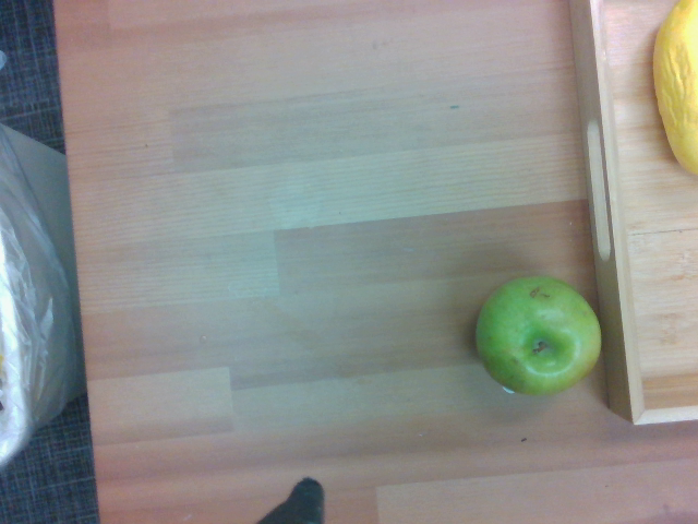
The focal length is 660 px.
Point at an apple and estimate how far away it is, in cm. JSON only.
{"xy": [537, 335], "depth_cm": 37.2}
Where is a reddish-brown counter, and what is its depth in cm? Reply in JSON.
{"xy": [328, 218], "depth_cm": 43.9}
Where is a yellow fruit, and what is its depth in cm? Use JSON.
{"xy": [678, 92], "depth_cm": 40.9}
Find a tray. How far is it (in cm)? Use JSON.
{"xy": [600, 218], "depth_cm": 42.0}
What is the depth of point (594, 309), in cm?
43.2
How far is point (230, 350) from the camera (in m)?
0.438
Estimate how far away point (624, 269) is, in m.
0.398
